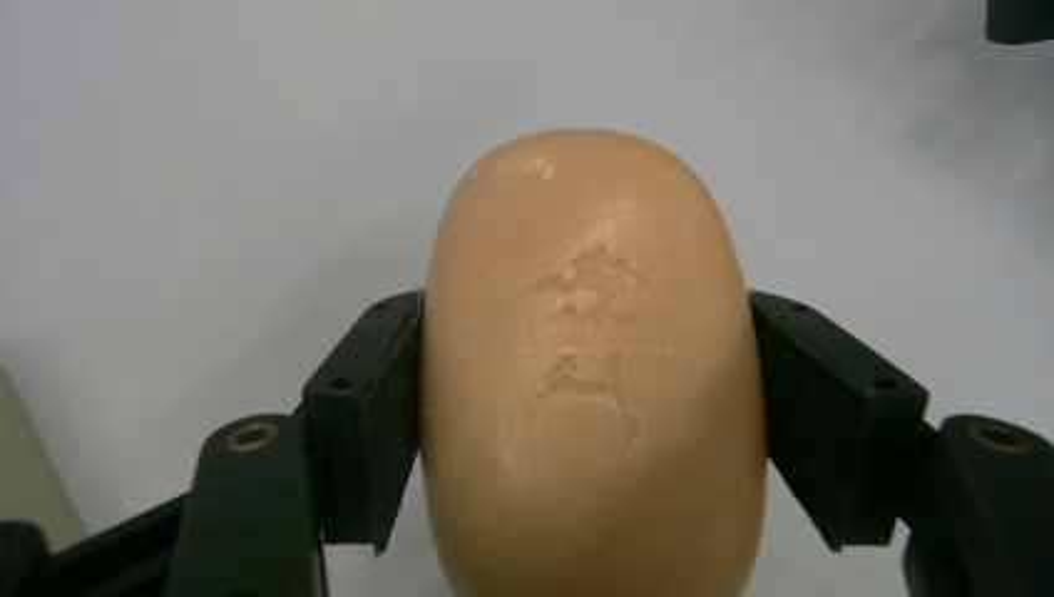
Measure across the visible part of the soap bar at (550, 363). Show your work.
True size ≈ 5.1 cm
Edge pixels: (423, 363), (756, 363)
Size in the image = 756 - 423 = 333 px
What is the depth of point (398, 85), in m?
0.220
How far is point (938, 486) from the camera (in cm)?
6.1
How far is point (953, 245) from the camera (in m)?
0.195
